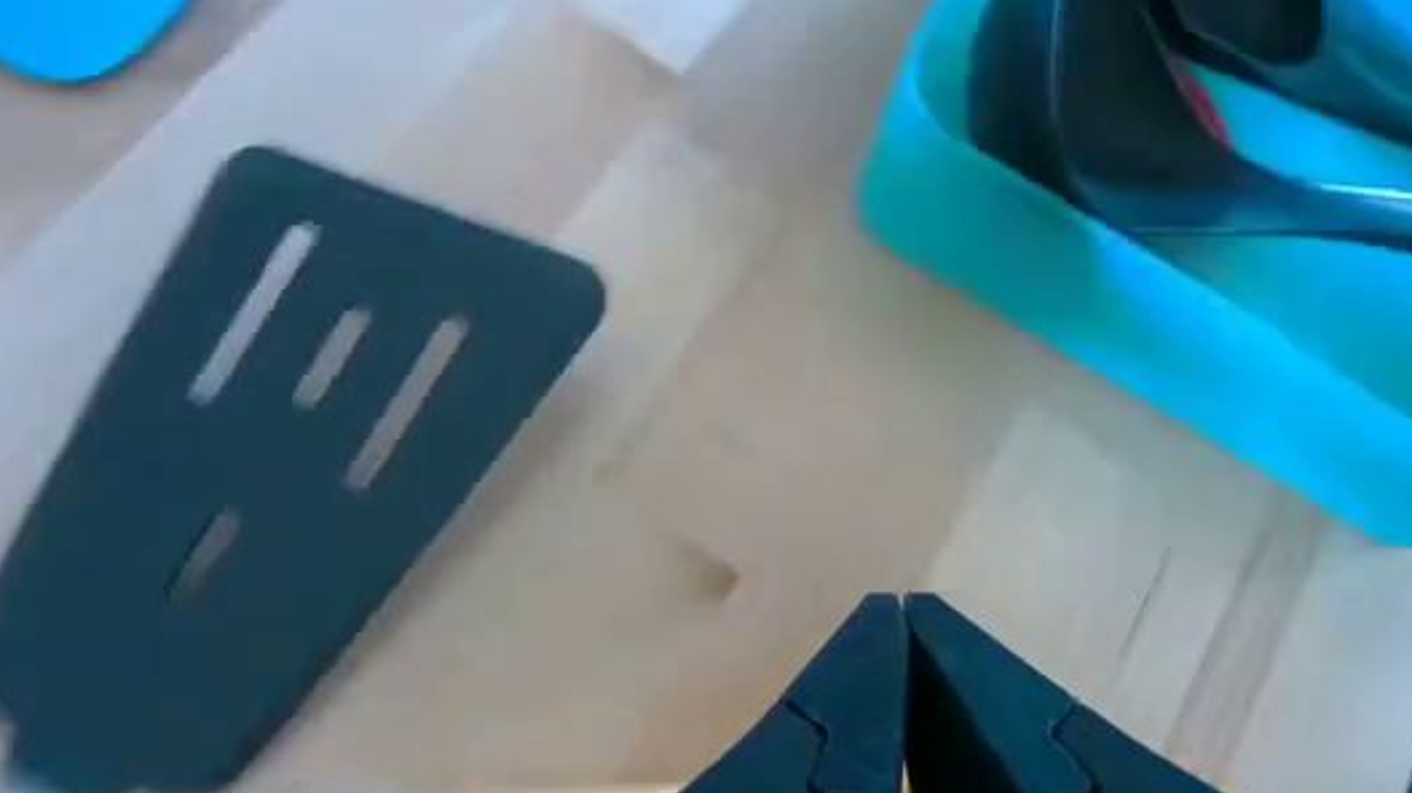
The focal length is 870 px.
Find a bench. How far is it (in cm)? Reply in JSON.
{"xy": [751, 392], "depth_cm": 25.4}
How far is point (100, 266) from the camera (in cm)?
21.3
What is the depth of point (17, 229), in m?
0.209
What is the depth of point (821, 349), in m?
0.263
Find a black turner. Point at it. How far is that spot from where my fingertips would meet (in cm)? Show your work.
Where the fingertips would meet: pixel (895, 632), depth ≈ 11.0 cm
Black turner: pixel (255, 470), depth ≈ 19.1 cm
Forward = object depth − fingertip depth = 19.1 − 11.0 = 8.1 cm
Right of the fingertips ≈ -13.4 cm
Down from the fingertips ≈ -2.1 cm
Total distance = √(forward² + right² + down²) = √(8.1² + (-13.4)² + (-2.1)²) = 15.8 cm
